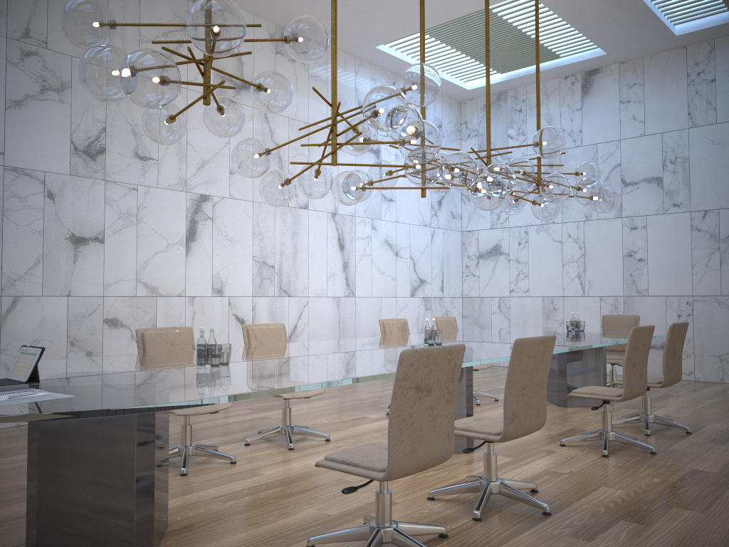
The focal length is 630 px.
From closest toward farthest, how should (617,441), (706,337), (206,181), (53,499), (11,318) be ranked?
(53,499), (617,441), (11,318), (206,181), (706,337)

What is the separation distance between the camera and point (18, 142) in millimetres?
6163

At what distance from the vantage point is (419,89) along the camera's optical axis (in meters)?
4.09

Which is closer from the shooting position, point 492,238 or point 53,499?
point 53,499

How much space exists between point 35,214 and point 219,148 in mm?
2418

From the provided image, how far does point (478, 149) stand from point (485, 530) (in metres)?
9.43

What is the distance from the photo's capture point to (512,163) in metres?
6.18

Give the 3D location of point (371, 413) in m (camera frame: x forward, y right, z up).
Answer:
(6.71, 0.07, -1.49)

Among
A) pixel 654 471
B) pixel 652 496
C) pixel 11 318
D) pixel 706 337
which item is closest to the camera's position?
pixel 652 496

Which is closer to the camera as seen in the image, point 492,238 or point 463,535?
point 463,535

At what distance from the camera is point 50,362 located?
12.5ft

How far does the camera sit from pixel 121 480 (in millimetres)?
2873

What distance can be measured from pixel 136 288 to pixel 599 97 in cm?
781

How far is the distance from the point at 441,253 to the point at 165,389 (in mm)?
9195

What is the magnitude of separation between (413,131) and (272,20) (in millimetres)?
5442

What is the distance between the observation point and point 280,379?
293cm

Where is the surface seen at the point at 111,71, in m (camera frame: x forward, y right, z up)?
(3.08, -1.24, 0.99)

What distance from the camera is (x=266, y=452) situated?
5.00m

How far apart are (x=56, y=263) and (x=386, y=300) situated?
5.26 m

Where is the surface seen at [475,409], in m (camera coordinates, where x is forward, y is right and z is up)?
(6.90, 1.22, -1.49)

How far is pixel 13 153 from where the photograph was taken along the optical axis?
6.12 m

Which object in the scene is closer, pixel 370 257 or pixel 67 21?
pixel 67 21

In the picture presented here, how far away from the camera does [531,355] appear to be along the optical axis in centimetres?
355
